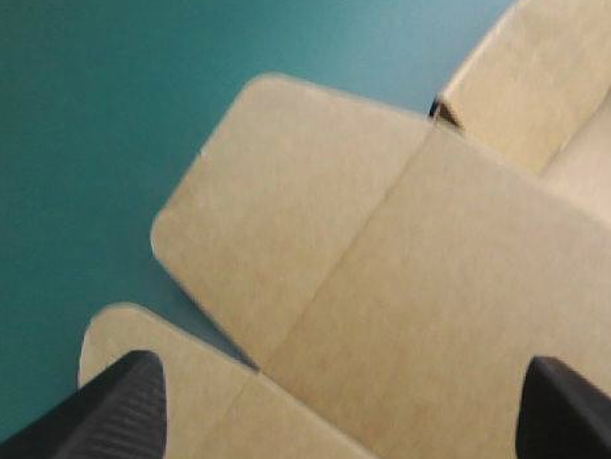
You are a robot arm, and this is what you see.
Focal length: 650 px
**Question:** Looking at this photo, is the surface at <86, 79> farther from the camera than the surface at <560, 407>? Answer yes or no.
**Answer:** Yes

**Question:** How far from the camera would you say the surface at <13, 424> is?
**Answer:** 39.6 centimetres

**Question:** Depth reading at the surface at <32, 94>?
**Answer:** 47.2 centimetres

